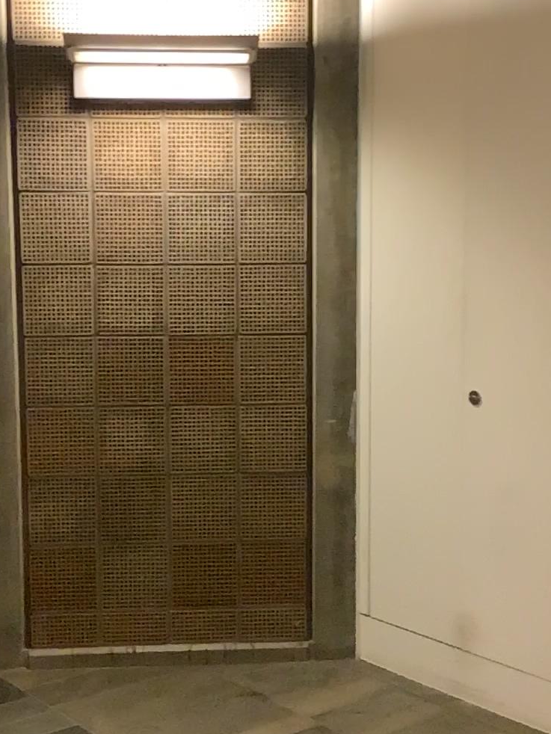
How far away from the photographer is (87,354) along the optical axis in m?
4.19

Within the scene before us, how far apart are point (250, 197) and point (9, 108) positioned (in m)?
0.88

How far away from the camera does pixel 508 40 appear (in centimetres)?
366

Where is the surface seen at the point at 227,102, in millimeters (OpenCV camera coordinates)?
(-165, -915, 4123)

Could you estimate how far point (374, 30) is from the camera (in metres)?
4.10

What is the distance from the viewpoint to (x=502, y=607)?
151 inches

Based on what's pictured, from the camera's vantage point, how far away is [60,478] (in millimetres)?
4233

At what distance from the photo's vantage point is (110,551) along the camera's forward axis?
168 inches

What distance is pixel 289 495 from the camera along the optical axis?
4.32 meters

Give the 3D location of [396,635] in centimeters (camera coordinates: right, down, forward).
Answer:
(42, 94, 420)

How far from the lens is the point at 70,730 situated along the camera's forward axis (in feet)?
12.1

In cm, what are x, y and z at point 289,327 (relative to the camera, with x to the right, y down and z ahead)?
(5, -14, 425)

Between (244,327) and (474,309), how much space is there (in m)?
0.85

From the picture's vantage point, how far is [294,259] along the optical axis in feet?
13.9
